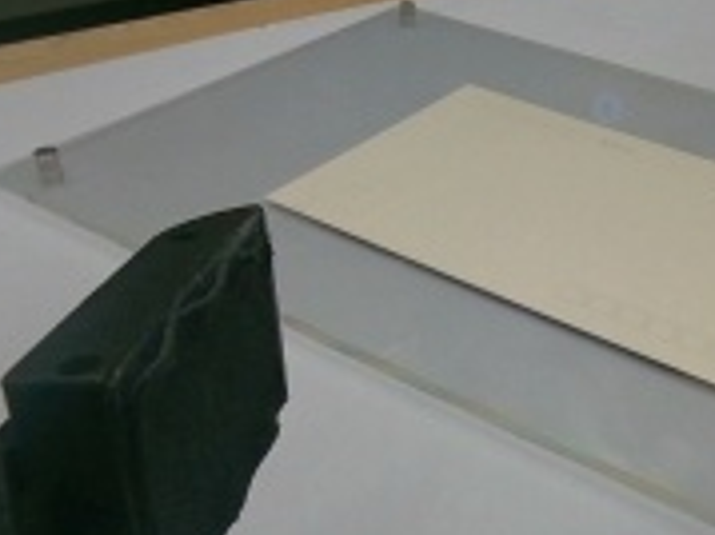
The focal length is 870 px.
1. Find the card and give the pixel.
(573, 229)
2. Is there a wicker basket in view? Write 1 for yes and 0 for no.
0
3. Depth of the spot at (213, 325) from the viewer in cm?
~8.9 centimetres.
4. Range to the spot at (209, 517) in cm?
~8.7 centimetres.
